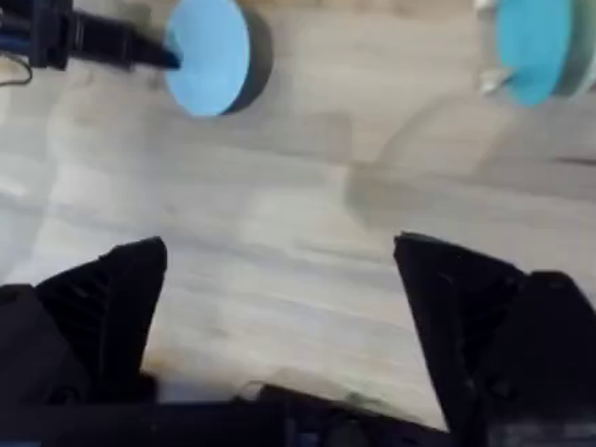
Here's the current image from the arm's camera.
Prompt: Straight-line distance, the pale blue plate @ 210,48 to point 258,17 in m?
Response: 0.054 meters.

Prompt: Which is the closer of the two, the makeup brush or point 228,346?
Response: No makeup brush visible.

